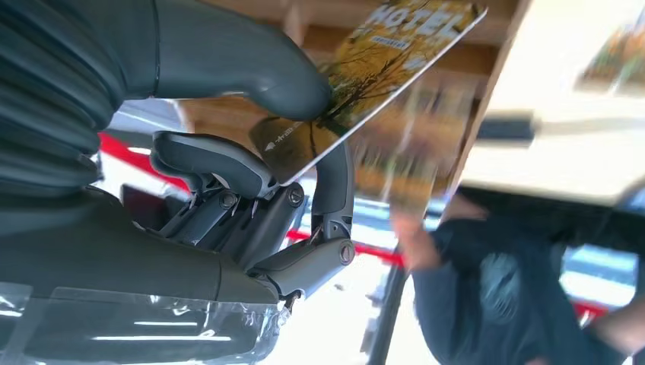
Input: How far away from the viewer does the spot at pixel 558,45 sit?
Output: 20.6 cm
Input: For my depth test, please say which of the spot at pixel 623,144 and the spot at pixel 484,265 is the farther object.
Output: the spot at pixel 484,265
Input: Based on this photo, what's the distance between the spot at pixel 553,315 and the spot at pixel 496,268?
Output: 11.7 cm
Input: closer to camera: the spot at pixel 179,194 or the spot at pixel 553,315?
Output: the spot at pixel 553,315
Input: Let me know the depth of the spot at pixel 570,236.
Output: 56.9 cm
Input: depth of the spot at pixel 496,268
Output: 55.1 cm
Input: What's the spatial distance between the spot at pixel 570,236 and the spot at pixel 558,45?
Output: 49.6 cm
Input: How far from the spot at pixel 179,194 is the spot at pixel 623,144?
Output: 80.3 cm
